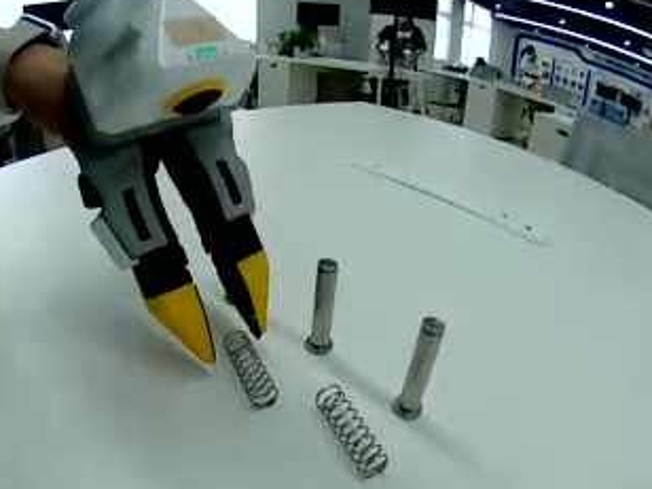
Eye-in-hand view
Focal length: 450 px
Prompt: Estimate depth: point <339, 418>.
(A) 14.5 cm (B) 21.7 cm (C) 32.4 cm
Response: (B) 21.7 cm

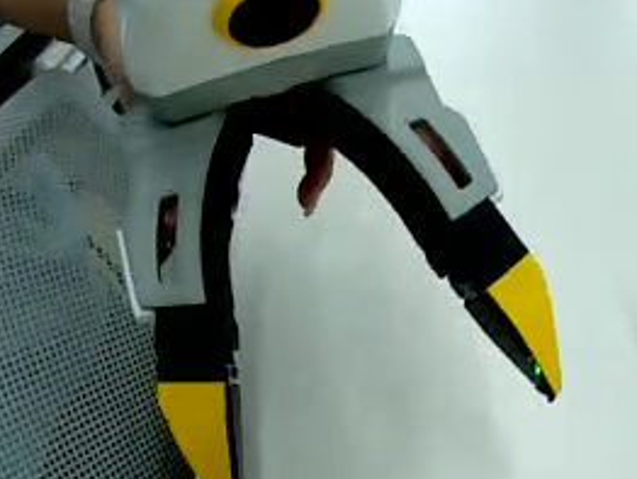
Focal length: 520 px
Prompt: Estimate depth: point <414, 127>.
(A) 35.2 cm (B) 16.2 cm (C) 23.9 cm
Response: (B) 16.2 cm

